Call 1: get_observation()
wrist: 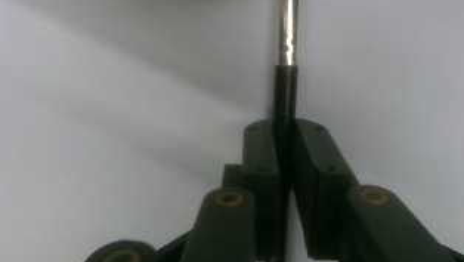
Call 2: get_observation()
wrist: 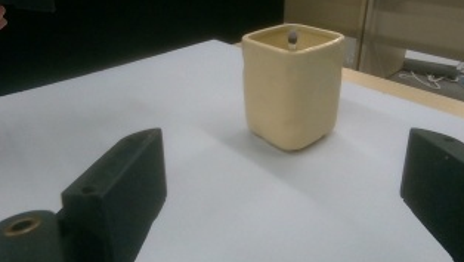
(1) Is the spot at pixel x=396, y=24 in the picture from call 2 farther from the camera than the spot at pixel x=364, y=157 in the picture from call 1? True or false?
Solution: True
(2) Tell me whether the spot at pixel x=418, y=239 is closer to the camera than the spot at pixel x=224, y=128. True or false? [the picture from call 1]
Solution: True
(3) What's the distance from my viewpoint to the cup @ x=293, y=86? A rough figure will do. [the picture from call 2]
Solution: 29cm
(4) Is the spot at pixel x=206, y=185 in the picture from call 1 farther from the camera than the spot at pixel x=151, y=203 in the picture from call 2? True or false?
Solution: True
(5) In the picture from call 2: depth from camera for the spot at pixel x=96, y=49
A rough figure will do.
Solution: 83cm
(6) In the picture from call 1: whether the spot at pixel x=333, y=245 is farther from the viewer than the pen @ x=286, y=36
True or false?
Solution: False
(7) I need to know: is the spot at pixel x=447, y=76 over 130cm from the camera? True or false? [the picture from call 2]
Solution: True
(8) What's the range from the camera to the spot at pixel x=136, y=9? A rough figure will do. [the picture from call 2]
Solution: 87cm
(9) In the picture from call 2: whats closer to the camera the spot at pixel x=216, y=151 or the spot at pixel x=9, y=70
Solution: The spot at pixel x=216, y=151
